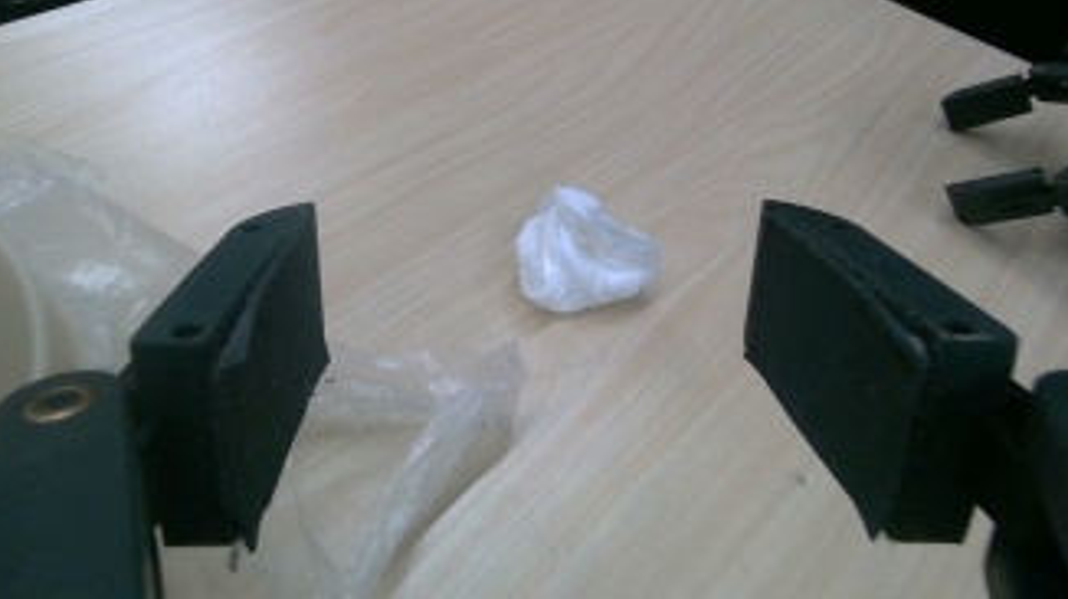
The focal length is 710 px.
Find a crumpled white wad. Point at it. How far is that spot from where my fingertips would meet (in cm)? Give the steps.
Where the fingertips would meet: at (529, 253), depth ≈ 11.4 cm
Crumpled white wad: at (578, 250), depth ≈ 29.1 cm
Ahead = object depth - fingertip depth = 29.1 - 11.4 = 17.7 cm
Right of the fingertips ≈ 3.5 cm
Down from the fingertips ≈ 1.0 cm
Distance = sqrt(ahead^2 + right^2 + down^2) = sqrt(17.7^2 + 3.5^2 + 1.0^2) = 18.1 cm
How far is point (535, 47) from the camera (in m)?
0.437
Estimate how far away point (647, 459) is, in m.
0.257
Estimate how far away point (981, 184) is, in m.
0.342
